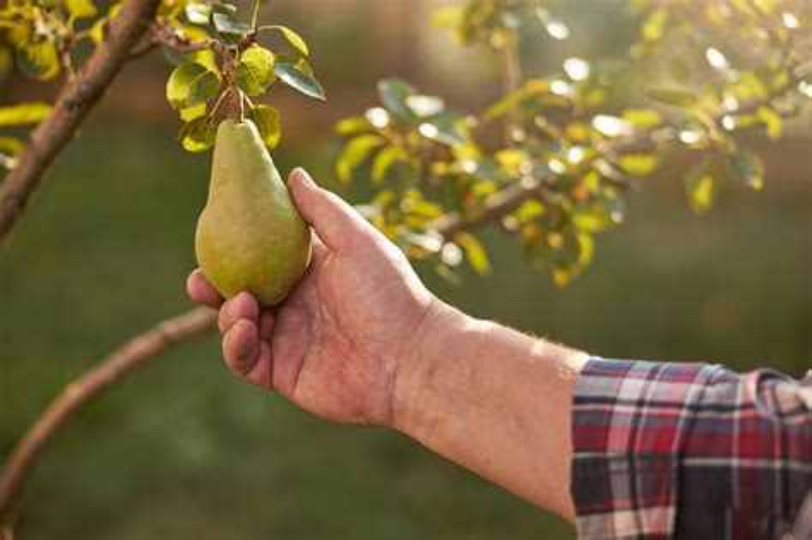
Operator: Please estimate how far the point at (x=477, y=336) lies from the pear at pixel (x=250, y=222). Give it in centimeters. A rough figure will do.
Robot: About 14 cm
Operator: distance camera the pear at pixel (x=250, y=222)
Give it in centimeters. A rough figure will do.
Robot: About 97 cm
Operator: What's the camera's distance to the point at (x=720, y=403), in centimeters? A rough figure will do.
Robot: About 88 cm
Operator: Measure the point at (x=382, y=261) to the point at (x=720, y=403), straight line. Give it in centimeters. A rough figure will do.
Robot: About 22 cm
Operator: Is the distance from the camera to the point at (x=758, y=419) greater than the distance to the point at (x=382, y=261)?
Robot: No
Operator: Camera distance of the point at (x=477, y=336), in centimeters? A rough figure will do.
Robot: About 95 cm
